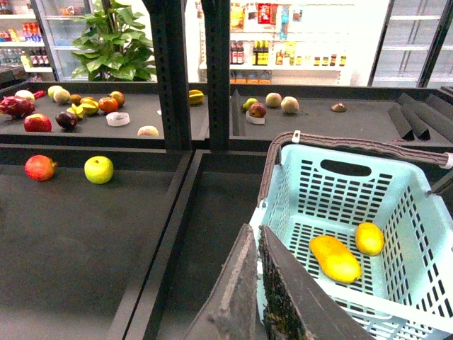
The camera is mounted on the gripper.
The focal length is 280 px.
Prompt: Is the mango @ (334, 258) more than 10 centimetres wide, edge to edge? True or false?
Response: False.

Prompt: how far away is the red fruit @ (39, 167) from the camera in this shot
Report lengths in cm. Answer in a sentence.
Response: In camera coordinates, the red fruit @ (39, 167) has a depth of 85.5 centimetres.

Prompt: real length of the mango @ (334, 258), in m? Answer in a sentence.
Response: Based on the photo, the length of the mango @ (334, 258) is estimated at 0.107 metres.

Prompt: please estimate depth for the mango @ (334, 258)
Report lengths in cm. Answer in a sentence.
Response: Seen from the camera, the mango @ (334, 258) lies at a depth of 54.0 centimetres.

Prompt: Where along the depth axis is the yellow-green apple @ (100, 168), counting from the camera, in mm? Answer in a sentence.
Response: In camera coordinates, the yellow-green apple @ (100, 168) has a depth of 839 millimetres.

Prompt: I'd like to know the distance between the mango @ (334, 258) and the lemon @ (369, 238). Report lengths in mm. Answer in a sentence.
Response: Going straight from the mango @ (334, 258) to the lemon @ (369, 238) covers 122 millimetres.

